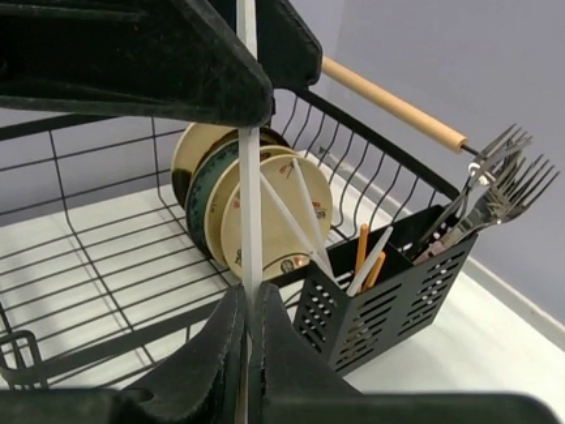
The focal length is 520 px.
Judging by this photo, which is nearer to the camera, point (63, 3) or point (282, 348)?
point (282, 348)

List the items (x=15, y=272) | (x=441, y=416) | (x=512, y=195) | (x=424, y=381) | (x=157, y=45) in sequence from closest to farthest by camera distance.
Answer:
(x=441, y=416) → (x=157, y=45) → (x=512, y=195) → (x=424, y=381) → (x=15, y=272)

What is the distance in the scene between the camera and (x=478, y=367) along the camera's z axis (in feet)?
1.744

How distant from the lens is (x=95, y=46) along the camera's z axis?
0.130m

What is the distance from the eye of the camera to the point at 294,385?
0.078m

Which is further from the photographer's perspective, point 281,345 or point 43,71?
point 43,71

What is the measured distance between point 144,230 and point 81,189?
0.400 feet

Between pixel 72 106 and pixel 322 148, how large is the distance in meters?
0.757

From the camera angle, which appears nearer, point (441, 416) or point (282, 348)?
point (441, 416)

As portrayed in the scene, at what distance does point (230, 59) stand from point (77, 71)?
1.66 inches

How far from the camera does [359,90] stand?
23.19 inches

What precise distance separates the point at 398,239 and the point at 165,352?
24.8 cm

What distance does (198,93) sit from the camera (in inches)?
5.14

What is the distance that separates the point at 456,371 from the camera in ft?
1.717

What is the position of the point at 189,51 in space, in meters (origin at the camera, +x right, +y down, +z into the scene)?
(-0.023, -0.039, 0.126)

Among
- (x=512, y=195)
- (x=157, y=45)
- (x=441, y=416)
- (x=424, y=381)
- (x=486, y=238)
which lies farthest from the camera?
(x=486, y=238)

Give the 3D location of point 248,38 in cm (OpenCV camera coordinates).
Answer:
(-1.0, -5.1, 15.3)

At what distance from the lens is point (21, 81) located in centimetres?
13.7

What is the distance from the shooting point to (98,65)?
13.3 centimetres

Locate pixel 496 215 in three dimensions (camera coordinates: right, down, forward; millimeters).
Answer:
(168, 3, 406)

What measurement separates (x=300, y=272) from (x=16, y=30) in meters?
0.290

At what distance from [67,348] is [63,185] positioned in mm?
262

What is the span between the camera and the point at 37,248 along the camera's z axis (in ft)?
1.936
